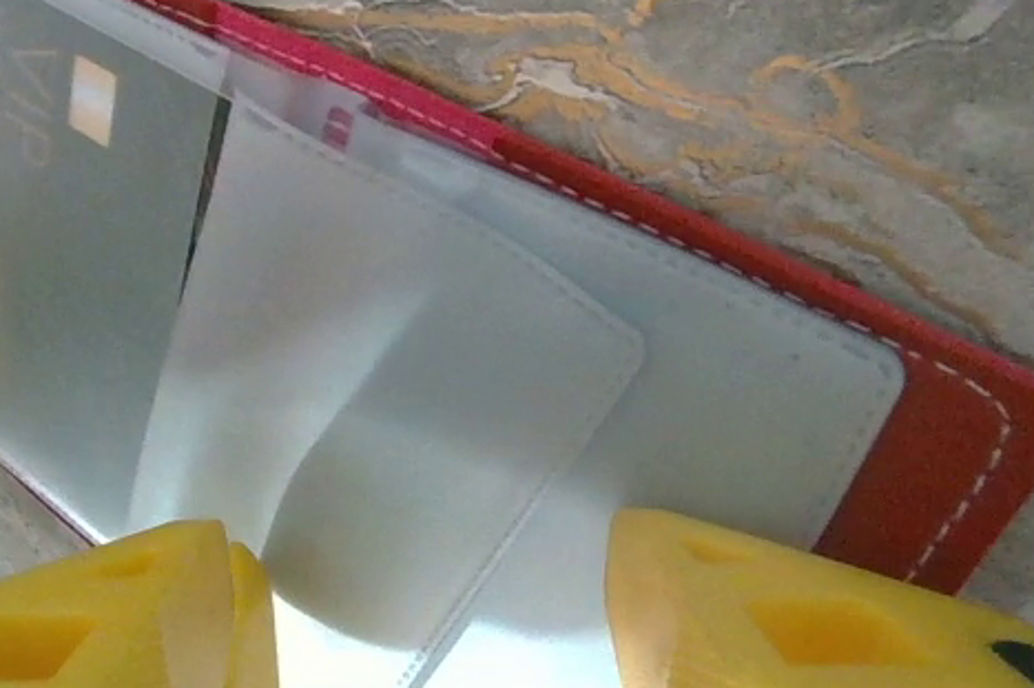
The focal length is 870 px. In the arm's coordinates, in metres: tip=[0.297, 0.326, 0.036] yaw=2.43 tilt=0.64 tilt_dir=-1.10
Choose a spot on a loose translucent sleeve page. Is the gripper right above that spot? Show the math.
Loose translucent sleeve page: pixel (408, 381)
Where the gripper would land: (493, 491)
Error right in the image ≈ -0.012 m
Error up in the image ≈ 0.012 m
Image right, in the arm's axes = (cos(yaw), sin(yaw)) = (cos(2.43), sin(2.43)) = (-0.757, 0.653)
Image up, in the arm's axes = (-sin(yaw), cos(yaw)) = (-0.653, -0.757)
Move = error right × image right + error up × image up = -0.012 × (-0.757, 0.653) + 0.012 × (-0.653, -0.757) = (0.001, -0.017) m
New position = tip + move = (0.297, 0.326) + (0.001, -0.017) = (0.298, 0.309) m
Length of the move = √(0.001² + (-0.017)²) = 0.017 m
Lined up (within 0.02 m)? 0.017 < 0.02, so yes
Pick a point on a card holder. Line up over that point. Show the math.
Card holder: pixel (939, 452)
Where the gripper would land: (493, 491)
Error right in the image ≈ 0.045 m
Error up in the image ≈ 0.017 m
Image right, in the arm's axes = (cos(yaw), sin(yaw)) = (cos(2.43), sin(2.43)) = (-0.757, 0.653)
Image up, in the arm's axes = (-sin(yaw), cos(yaw)) = (-0.653, -0.757)
Move = error right × image right + error up × image up = 0.045 × (-0.757, 0.653) + 0.017 × (-0.653, -0.757) = (-0.045, 0.017) m
New position = tip + move = (0.297, 0.326) + (-0.045, 0.017) = (0.252, 0.343) m
Length of the move = √((-0.045)² + 0.017²) = 0.048 m
Lined up before moving (within 0.02 m)? 0.048 ≥ 0.02, so no
